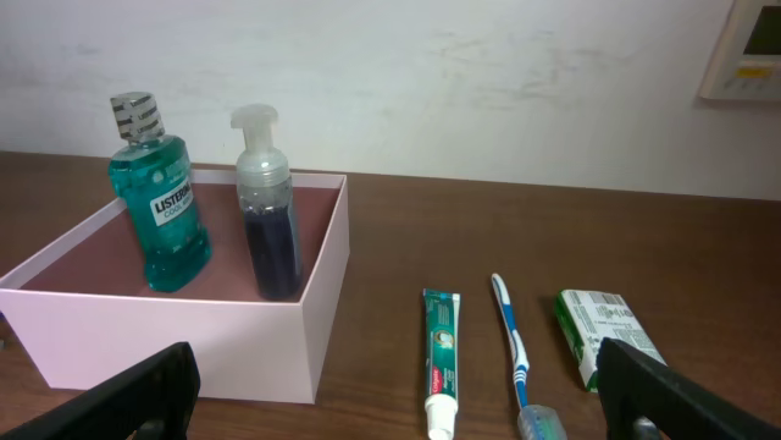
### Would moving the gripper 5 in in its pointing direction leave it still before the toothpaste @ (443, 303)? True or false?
true

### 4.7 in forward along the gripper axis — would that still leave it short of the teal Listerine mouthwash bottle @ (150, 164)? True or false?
true

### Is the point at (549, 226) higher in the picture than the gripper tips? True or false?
true

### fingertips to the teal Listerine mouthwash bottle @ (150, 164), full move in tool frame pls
left 7.6 in, down 0.9 in, forward 9.3 in

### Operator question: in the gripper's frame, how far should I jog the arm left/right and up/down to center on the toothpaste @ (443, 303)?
right 1.9 in, down 5.6 in

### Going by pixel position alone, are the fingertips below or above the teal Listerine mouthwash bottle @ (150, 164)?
below

